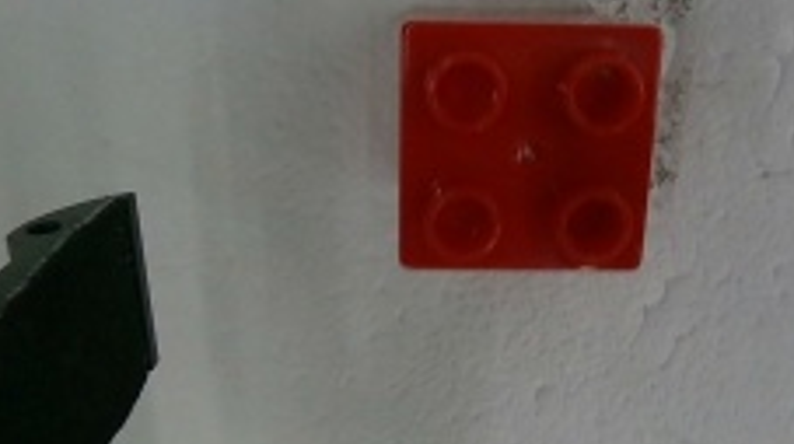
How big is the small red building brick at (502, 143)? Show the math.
Real span ~ 3.1 cm
Opposite edges: (400, 143), (652, 143)
Apparent span = 652 - 400 = 252 px
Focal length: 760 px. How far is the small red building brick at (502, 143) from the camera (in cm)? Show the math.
Depth = focal length * real span / apparent span = 760 * 3.1 / 252 = 9.3 cm
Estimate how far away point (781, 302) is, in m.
0.146
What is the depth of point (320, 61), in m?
0.131
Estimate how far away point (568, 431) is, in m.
0.153
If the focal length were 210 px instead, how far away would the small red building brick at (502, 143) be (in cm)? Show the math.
Depth = focal length * real span / apparent span = 210 * 3.1 / 252 = 2.6 cm
